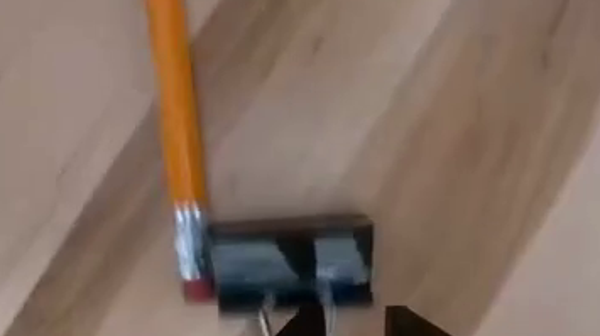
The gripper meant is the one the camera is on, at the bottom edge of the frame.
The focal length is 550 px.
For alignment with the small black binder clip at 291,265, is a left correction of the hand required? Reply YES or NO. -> YES
